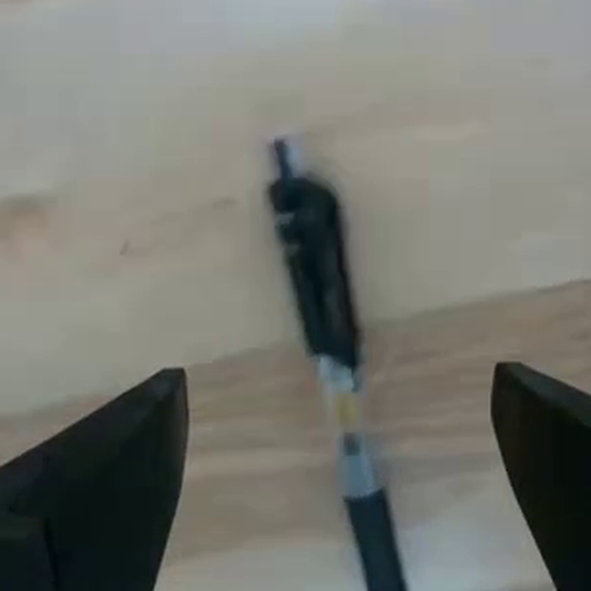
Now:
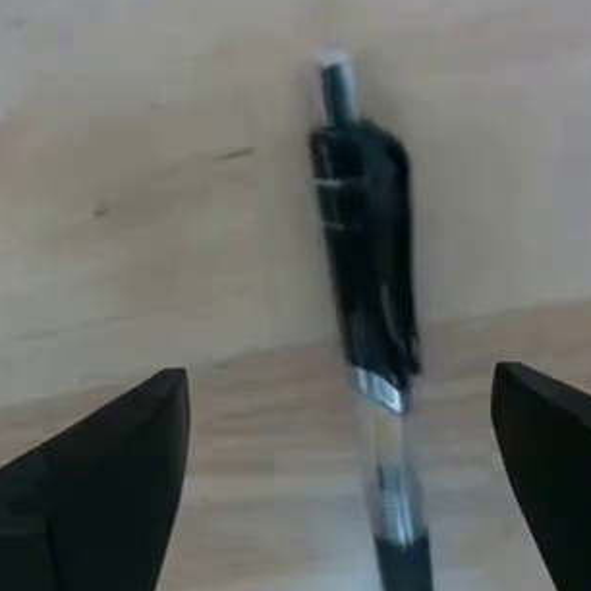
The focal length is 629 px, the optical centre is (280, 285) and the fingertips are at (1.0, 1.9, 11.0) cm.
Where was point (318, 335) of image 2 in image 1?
[289, 335]
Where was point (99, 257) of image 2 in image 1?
[127, 283]
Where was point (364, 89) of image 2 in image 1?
[308, 155]
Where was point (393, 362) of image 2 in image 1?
[342, 350]
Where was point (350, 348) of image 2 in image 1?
[310, 344]
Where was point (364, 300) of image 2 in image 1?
[315, 306]
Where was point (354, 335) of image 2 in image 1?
[312, 333]
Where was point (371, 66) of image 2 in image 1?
[317, 139]
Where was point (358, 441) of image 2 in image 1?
[325, 419]
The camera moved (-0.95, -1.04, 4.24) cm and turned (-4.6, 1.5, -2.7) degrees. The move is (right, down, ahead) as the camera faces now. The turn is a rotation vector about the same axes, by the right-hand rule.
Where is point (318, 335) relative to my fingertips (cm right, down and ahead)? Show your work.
Same point in image 1: (289, 335)
Lens distortion: small
Corrected for the turn = (289, 335) rotated by (4.6, -1.5, 2.7) degrees = (271, 284)
Parallax in y = 284 − 335 = -51 px
Pixels from centre = 284 − 285 = -1 px
Depth = (focal length × move down − pixels from centre × move ahead) ÷ parallax = (629 × (-1.04) − (-1) × 4.24) ÷ (-51) = (-654.16 − (-4.24)) ÷ (-51) = -649.92 ÷ (-51) = 12.7 cm
Right of the camera = (x − centre x) × depth ÷ focal length = (318 − 280) × 12.7 ÷ 629 = 0.8 cm
Down from the camera = (y − centre y) × depth ÷ focal length = (335 − 285) × 12.7 ÷ 629 = 1.0 cm
From the fingertips = (right, down, depth) − fingertips = (0.8, 1.0, 12.7) − (1.0, 1.9, 11.0) = (-0.2, -0.9, 1.7) cm
Is that point where the fingertips would close? no
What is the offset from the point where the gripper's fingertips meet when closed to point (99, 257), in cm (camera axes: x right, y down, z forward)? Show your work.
Same point in image 1: (127, 283)
Lens distortion: small
Corrected for the turn = (127, 283) rotated by (4.6, -1.5, 2.7) degrees = (110, 225)
Parallax in y = 225 − 257 = -32 px
Pixels from centre = 225 − 285 = -60 px
Depth = (focal length × move down − pixels from centre × move ahead) ÷ parallax = (629 × (-1.04) − (-60) × 4.24) ÷ (-32) = (-654.16 − (-254.4)) ÷ (-32) = -399.76 ÷ (-32) = 12.5 cm
Right of the camera = (x − centre x) × depth ÷ focal length = (99 − 280) × 12.5 ÷ 629 = -3.6 cm
Down from the camera = (y − centre y) × depth ÷ focal length = (257 − 285) × 12.5 ÷ 629 = -0.6 cm
From the fingertips = (right, down, depth) − fingertips = (-3.6, -0.6, 12.5) − (1.0, 1.9, 11.0) = (-4.6, -2.5, 1.5) cm
Is that point where the fingertips would close? no
